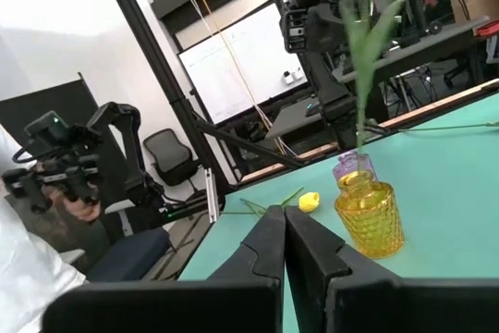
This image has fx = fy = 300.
Find: distance between gripper tips and the yellow vase @ (366,206).
[A] 27.6 centimeters
[B] 17.0 centimeters
[A]
